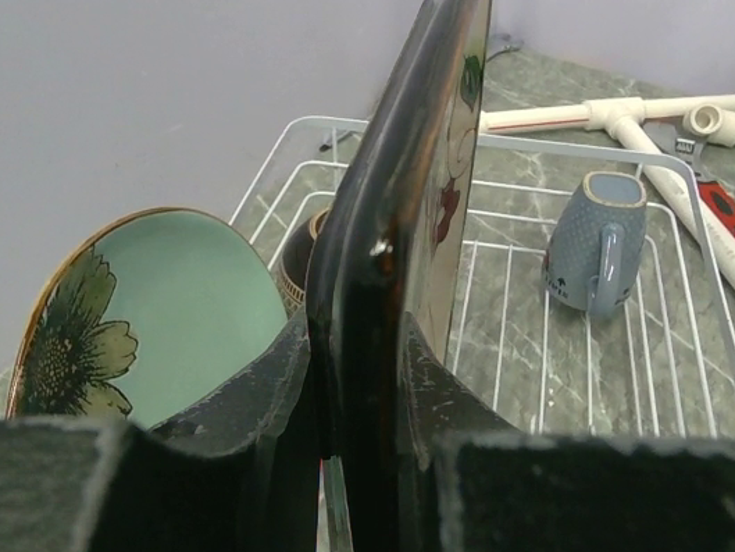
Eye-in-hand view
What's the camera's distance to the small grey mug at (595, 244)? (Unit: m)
approx. 0.412 m
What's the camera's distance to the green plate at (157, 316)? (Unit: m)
approx. 0.299 m
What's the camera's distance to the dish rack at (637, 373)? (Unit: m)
approx. 0.438 m
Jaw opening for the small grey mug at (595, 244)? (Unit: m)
approx. 0.060 m
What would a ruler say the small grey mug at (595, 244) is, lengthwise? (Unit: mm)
approx. 102 mm
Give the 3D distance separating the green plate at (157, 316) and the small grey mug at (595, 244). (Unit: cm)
approx. 28.4 cm
